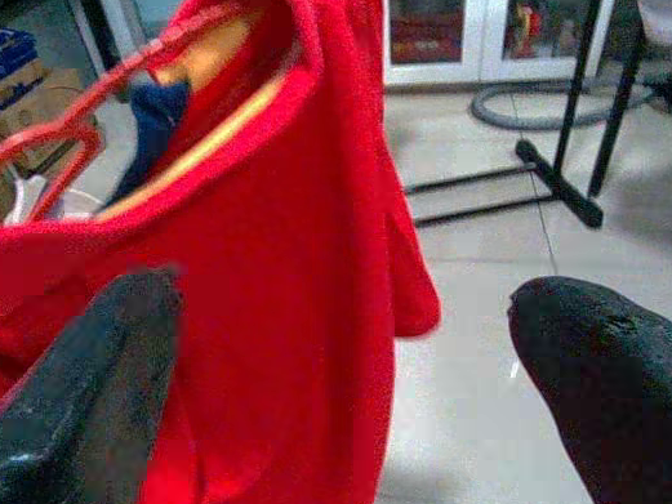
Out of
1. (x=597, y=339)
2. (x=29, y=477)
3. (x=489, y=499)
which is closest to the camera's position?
(x=29, y=477)

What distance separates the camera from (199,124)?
23.8 cm

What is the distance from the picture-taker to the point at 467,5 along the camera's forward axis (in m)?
1.481

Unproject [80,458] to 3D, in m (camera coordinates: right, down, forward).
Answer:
(-0.030, 0.024, 0.059)

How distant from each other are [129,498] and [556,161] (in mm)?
1330

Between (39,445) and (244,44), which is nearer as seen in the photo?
(39,445)

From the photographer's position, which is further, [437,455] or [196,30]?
[437,455]

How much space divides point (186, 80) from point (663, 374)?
221mm

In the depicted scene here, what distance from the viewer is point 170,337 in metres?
0.092

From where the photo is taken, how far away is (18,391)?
6.2 centimetres

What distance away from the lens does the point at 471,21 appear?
1.504 meters

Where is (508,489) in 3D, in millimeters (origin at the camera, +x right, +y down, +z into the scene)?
(257, 355, 790)

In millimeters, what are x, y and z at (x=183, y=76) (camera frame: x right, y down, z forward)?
(-70, -81, 235)

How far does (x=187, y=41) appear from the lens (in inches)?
10.06

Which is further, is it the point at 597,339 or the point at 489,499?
the point at 489,499

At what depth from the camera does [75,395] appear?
6.1 centimetres

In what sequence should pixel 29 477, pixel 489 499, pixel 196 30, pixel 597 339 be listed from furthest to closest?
pixel 489 499, pixel 196 30, pixel 597 339, pixel 29 477

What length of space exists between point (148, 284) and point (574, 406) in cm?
7.3

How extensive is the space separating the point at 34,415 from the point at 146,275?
1.33 inches

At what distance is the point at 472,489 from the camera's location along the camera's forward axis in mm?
799

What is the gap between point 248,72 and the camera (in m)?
0.248
